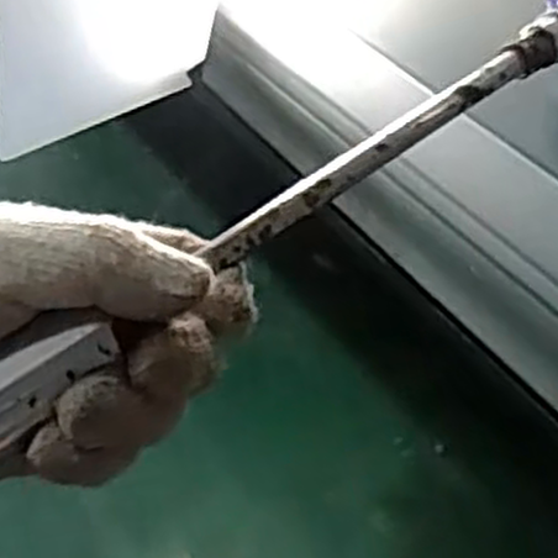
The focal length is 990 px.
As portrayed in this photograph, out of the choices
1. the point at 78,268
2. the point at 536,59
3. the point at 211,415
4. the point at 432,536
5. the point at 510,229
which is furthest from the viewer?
the point at 211,415

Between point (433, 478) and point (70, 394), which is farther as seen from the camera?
point (433, 478)

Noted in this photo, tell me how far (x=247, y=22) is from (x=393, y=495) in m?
0.446

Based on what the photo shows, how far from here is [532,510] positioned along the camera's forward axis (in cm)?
89.5

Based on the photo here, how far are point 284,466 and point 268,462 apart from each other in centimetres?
1.6

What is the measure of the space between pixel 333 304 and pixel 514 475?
25.2cm

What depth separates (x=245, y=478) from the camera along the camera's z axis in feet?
3.065

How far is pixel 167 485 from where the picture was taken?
0.931 metres

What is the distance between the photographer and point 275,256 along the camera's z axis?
109.5 cm

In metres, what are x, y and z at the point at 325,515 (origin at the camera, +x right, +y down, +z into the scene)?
(0.042, 0.215, 0.902)

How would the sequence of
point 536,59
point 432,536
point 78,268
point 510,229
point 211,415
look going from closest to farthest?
point 78,268, point 536,59, point 510,229, point 432,536, point 211,415

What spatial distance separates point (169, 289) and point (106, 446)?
5.5 cm

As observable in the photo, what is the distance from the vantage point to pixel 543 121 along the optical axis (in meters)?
0.540

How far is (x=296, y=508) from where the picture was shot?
908mm

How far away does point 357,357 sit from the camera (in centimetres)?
101.8

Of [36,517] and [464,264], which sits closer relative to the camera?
[464,264]

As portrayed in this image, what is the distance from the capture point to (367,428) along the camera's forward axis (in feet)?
3.175

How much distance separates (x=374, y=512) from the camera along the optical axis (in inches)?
35.59

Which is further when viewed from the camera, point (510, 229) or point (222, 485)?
point (222, 485)

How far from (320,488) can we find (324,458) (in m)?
0.034

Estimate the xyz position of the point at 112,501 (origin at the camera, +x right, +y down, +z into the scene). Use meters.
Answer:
(-0.156, 0.209, 0.918)

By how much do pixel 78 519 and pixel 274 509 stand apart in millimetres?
181

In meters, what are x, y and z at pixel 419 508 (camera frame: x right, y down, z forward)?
(0.127, 0.208, 0.907)
